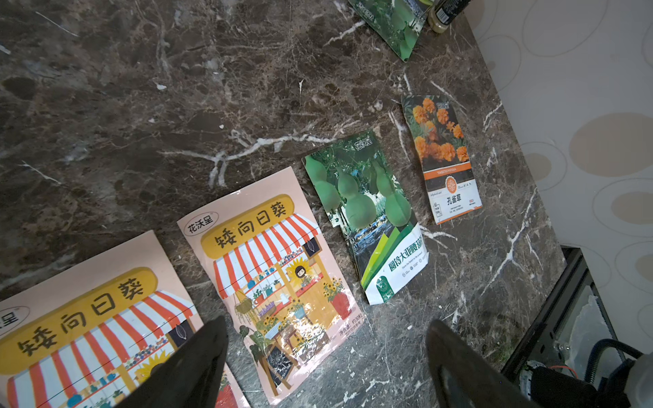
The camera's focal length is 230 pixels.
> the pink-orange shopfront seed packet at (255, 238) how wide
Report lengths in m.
0.107 meters.
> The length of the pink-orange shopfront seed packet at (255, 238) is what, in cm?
17.2 centimeters.
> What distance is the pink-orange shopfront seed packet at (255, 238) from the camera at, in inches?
8.3 inches.
